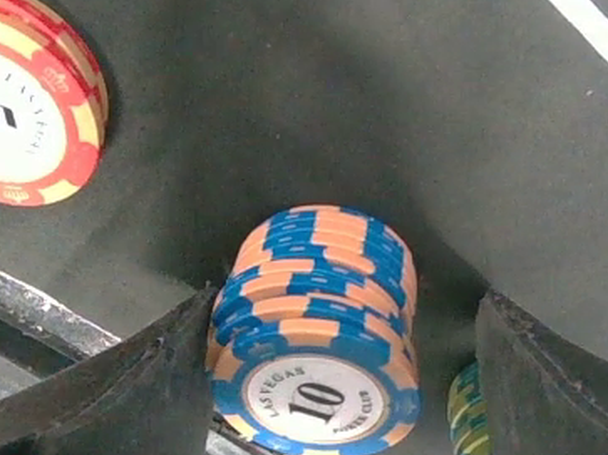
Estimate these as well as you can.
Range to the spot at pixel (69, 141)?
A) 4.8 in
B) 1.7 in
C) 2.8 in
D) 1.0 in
A
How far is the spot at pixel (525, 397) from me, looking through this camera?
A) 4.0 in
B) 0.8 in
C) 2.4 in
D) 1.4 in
A
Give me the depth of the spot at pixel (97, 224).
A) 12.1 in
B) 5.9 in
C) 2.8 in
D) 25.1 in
B
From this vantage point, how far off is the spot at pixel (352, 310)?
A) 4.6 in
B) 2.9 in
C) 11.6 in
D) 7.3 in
A
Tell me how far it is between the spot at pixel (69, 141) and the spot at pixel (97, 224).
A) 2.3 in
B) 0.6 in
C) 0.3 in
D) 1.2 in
D
